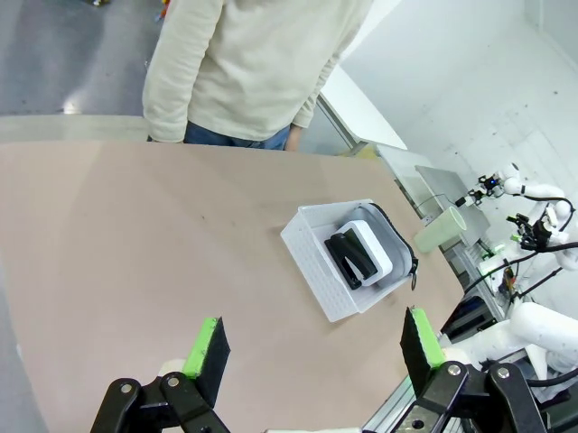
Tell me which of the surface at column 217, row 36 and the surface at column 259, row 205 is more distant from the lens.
the surface at column 259, row 205
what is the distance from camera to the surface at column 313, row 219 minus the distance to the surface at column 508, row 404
about 57.7 cm
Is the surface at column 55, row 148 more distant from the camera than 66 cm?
no
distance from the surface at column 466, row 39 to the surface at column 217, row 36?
about 256.6 cm
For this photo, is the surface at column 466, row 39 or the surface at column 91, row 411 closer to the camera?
the surface at column 91, row 411
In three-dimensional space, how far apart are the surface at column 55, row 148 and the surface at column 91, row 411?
about 38.0 cm
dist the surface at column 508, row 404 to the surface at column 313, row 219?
about 58.0 cm
